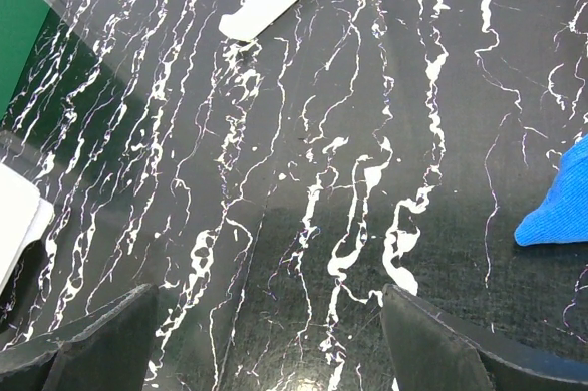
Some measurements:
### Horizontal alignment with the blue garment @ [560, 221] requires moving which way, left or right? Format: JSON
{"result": "right"}

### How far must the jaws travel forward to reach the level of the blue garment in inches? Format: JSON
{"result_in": 3}

